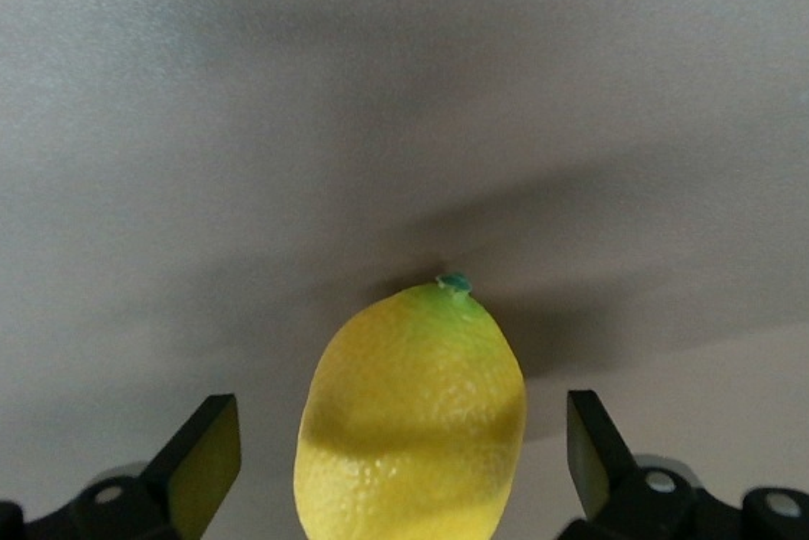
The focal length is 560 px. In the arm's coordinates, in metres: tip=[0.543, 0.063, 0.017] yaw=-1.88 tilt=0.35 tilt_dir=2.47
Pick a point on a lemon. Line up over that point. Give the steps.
Lemon: at (410, 418)
Going straight down, the gripper lands at: (404, 399)
Offset right in the picture ≈ 0.008 m
Offset up in the picture ≈ 0.022 m, after correcting for the viewing angle (in raw pixels, the point is below the landing spot)
Picture right, in the arm's axes = (cos(yaw), sin(yaw)) = (cos(-1.88), sin(-1.88)) = (-0.304, -0.953)
Picture up, in the arm's axes = (-sin(yaw), cos(yaw)) = (0.953, -0.304)
Move = offset right × picture right + offset up × picture up = 0.008 × (-0.304, -0.953) + 0.022 × (0.953, -0.304) = (0.019, -0.014) m
Goal = tip + move = (0.543, 0.063) + (0.019, -0.014) = (0.562, 0.049) m
Distance to move = √(0.019² + (-0.014)²) = 0.024 m
Lined up already (within 0.02 m)? 0.024 ≥ 0.02, so no
